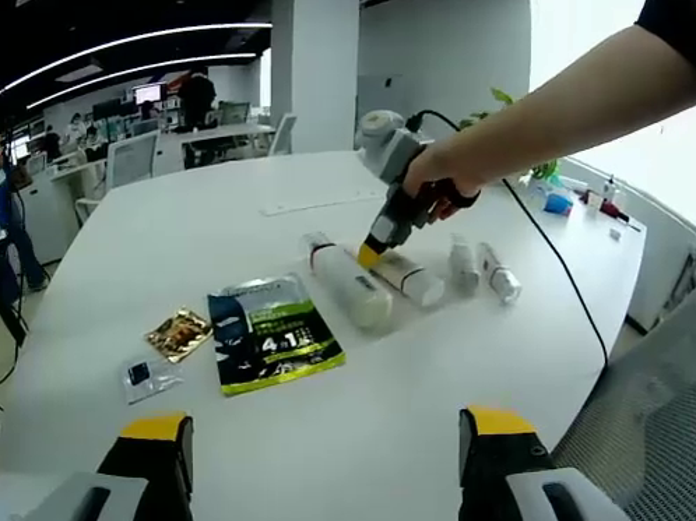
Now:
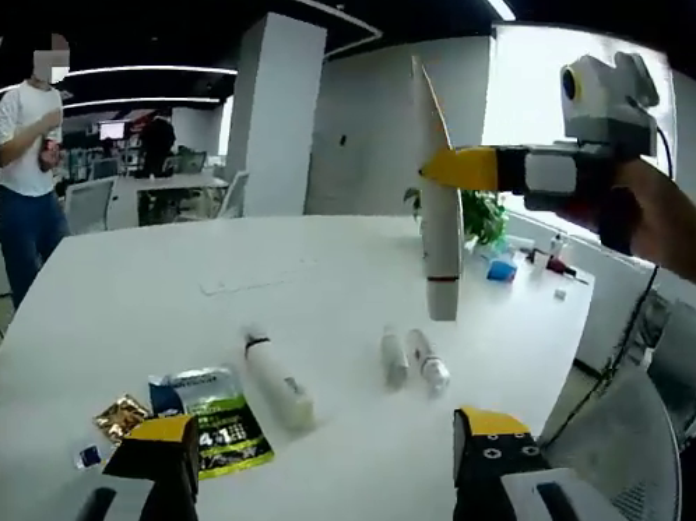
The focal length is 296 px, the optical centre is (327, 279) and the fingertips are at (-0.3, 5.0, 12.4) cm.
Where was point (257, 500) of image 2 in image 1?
[327, 407]
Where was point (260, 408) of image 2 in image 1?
[329, 311]
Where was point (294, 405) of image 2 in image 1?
[365, 306]
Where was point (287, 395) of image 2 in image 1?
[357, 297]
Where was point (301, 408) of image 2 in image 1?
[373, 308]
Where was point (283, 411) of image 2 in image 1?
[353, 312]
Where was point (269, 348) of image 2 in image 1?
[336, 252]
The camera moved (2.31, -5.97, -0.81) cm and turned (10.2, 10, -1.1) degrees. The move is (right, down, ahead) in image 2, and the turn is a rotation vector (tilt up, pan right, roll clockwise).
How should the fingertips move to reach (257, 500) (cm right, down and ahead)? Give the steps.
Match in image 1: (327, 407)
Lens distortion: too large to triangulate
Estimated depth ≈ 21.2 cm
Right of the camera ≈ -6.5 cm
Down from the camera ≈ 20.5 cm
Offset = (right, down, depth) − fingertips = (-6.5, 20.5, 21.2) − (-0.3, 5.0, 12.4) = (-6.2, 15.5, 8.8) cm
Would closing now pinch that exact spot? no
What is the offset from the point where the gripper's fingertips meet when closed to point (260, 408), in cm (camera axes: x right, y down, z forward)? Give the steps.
Match in image 1: (329, 311)
Lens distortion: too large to triangulate
Estimated depth ≈ 32.3 cm
Right of the camera ≈ -8.0 cm
Down from the camera ≈ 15.4 cm
Offset = (right, down, depth) − fingertips = (-8.0, 15.4, 32.3) − (-0.3, 5.0, 12.4) = (-7.7, 10.4, 19.9) cm
Would closing now pinch that exact spot? no
